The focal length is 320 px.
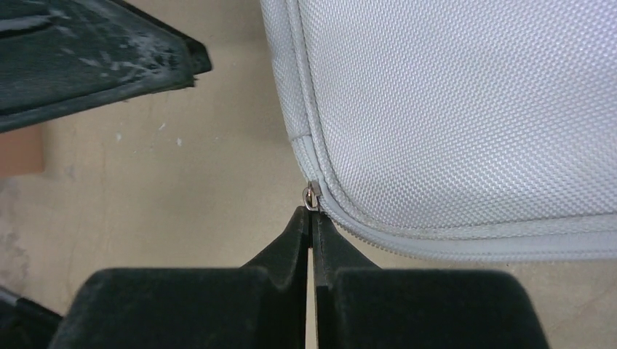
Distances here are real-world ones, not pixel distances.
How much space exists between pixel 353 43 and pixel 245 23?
0.456 ft

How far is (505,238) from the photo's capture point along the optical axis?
99 mm

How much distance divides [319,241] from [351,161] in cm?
3.5

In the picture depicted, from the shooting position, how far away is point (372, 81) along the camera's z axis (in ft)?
0.373

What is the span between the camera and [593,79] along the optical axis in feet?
0.294

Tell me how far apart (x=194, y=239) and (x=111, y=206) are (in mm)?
103

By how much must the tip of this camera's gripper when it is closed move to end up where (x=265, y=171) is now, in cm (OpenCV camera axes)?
(-3.5, -2.1, 8.6)

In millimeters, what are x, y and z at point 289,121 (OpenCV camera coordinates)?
(-10, -23, 125)

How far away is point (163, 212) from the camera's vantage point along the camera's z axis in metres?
0.281

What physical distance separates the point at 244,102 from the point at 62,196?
248mm

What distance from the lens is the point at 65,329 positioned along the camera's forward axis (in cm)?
3.1

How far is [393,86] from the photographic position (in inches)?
4.35

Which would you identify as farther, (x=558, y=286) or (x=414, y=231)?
(x=558, y=286)

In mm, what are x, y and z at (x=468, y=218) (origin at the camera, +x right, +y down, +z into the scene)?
(51, 13, 103)

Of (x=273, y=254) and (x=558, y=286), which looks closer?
(x=273, y=254)

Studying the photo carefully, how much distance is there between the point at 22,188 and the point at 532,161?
476mm

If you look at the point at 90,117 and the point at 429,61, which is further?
the point at 90,117

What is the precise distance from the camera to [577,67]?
91 mm

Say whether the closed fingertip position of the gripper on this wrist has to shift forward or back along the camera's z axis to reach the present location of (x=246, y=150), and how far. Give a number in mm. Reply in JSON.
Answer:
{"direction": "forward", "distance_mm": 90}

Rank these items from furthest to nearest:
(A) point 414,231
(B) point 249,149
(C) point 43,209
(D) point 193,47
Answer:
(C) point 43,209 > (B) point 249,149 > (D) point 193,47 > (A) point 414,231

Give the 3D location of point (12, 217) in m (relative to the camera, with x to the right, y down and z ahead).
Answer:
(-0.361, 0.044, 0.373)

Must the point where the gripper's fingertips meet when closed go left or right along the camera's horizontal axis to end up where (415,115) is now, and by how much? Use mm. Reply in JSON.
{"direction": "right", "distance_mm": 36}

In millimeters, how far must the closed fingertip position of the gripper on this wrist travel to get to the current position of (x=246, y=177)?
108

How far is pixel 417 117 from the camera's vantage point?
0.354ft

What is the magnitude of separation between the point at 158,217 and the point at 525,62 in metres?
0.288

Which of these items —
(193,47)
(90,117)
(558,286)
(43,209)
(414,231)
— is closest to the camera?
(414,231)

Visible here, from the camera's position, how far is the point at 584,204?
0.299ft
